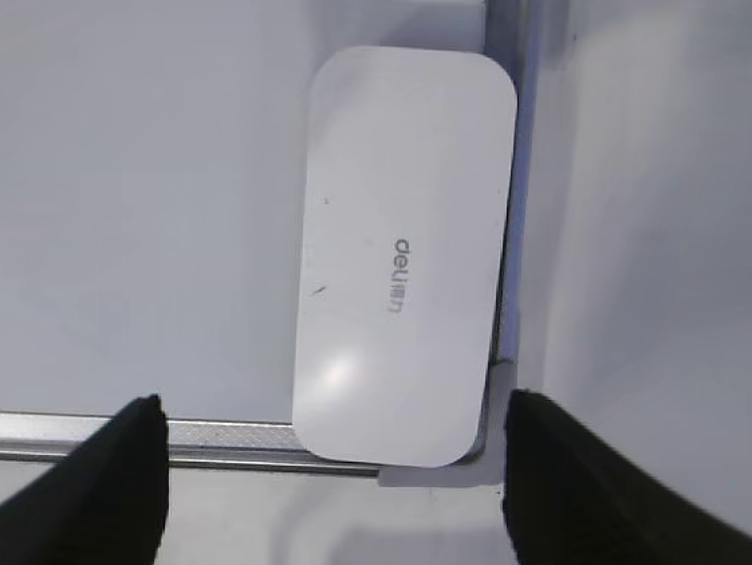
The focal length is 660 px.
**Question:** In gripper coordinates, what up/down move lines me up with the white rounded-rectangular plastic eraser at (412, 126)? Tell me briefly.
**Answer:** The gripper should go 3.7 cm up.

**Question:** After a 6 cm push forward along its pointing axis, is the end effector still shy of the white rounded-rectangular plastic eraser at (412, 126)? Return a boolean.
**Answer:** true

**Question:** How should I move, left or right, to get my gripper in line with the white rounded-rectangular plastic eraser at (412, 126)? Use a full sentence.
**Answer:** The side of the gripper that the white rounded-rectangular plastic eraser at (412, 126) is on is the right.

